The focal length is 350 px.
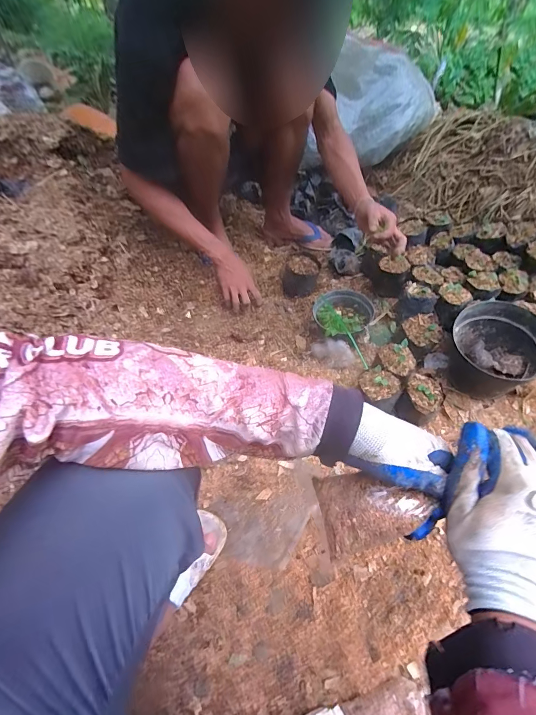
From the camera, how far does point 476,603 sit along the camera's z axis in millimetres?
235

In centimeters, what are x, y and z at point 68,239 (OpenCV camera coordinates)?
(-41.9, -23.9, 80.6)

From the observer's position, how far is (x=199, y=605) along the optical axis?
1.903 ft

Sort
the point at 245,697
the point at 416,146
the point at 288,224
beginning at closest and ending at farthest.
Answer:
the point at 245,697, the point at 288,224, the point at 416,146

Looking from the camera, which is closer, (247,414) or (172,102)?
(247,414)

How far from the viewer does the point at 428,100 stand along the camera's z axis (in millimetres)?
1300

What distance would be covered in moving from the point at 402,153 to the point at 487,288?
703mm

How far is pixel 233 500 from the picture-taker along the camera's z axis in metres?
0.692

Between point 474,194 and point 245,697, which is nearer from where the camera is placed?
point 245,697

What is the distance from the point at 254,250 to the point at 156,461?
3.143ft

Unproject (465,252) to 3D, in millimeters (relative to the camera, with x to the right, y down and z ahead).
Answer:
(584, -297, 1034)

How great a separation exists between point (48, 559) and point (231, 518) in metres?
0.432

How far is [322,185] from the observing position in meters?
1.296

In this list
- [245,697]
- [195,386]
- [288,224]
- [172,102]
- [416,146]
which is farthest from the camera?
[416,146]

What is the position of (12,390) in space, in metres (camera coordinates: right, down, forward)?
(-0.160, 0.023, 0.232)

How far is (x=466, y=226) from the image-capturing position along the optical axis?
43.65 inches

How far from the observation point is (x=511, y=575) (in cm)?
23.3

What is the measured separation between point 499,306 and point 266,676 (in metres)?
0.889

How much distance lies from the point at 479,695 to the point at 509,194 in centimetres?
132.0

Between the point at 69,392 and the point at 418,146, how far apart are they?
4.736 ft

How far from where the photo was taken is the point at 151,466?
278 millimetres

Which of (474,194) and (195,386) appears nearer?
(195,386)

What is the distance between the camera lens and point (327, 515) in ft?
1.052
